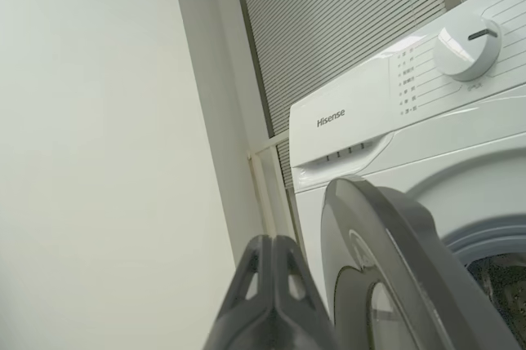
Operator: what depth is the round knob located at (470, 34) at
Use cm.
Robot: 33cm.
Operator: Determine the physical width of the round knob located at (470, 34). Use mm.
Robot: 51mm.
